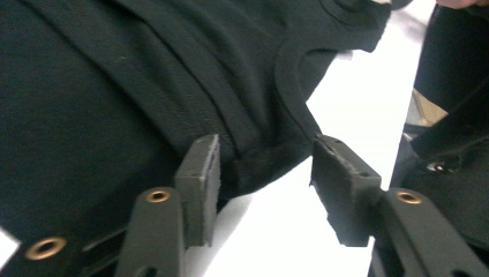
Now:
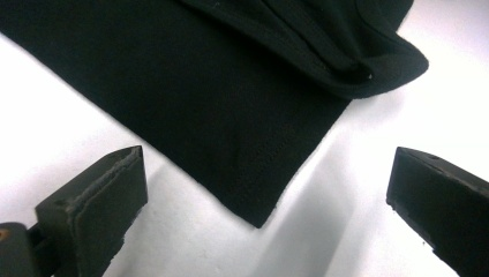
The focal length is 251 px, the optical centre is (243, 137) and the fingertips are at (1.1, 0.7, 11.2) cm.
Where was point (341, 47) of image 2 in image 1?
[252, 117]
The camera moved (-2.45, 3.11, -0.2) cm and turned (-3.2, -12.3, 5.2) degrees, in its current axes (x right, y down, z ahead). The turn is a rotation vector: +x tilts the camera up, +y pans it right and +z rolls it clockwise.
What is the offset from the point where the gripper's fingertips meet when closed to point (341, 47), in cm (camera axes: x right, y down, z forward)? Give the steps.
Match in image 1: (252, 117)
Lens distortion: small
Corrected for the turn = (252, 117) rotated by (3.2, 12.3, -5.2) degrees = (305, 99)
Disparity in y = 99 − 47 = 52 px
Pixels from centre = 99 − 137 = -38 px
Depth = (focal length × move down − pixels from centre × move ahead) / disparity = (251 × 3.11 − (-38) × (-0.2)) / 52 = (780.61 − 7.6) / 52 = 773.01 / 52 = 14.9 cm
Right of the camera = (x − centre x) × depth / focal length = (341 − 243) × 14.9 / 251 = 5.8 cm
Down from the camera = (y − centre y) × depth / focal length = (47 − 137) × 14.9 / 251 = -5.3 cm
From the fingertips = (right, down, depth) − fingertips = (5.8, -5.3, 14.9) − (1.1, 0.7, 11.2) = (4.7, -6.0, 3.7) cm
Would the fingertips close on that exact spot? no
